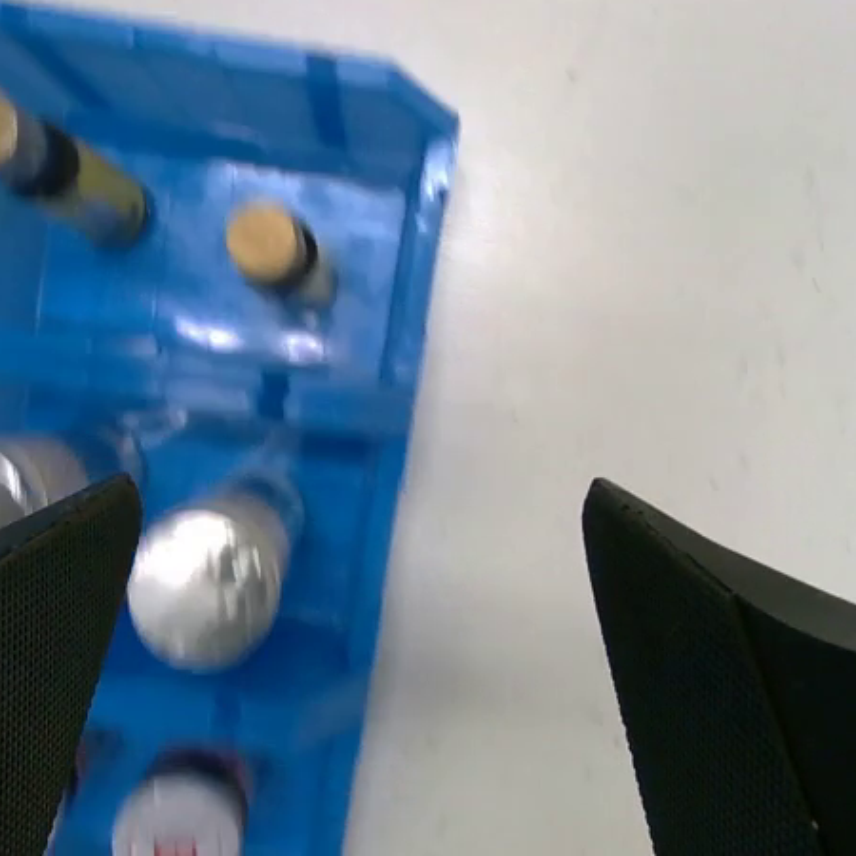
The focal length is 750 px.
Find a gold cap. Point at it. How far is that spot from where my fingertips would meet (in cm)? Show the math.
Where the fingertips would meet: at (358, 493), depth ≈ 14.9 cm
Gold cap: at (261, 233), depth ≈ 28.2 cm
Ahead = object depth - fingertip depth = 28.2 - 14.9 = 13.3 cm
Right of the fingertips ≈ -4.2 cm
Down from the fingertips ≈ -8.4 cm
Straight-line distance = √(ahead² + right² + down²) = √(13.3² + (-4.2)² + (-8.4)²) = 16.3 cm
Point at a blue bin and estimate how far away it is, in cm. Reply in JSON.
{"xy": [295, 118], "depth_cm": 37.9}
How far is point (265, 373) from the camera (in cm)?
33.0
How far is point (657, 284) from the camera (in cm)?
44.1
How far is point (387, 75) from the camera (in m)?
0.324
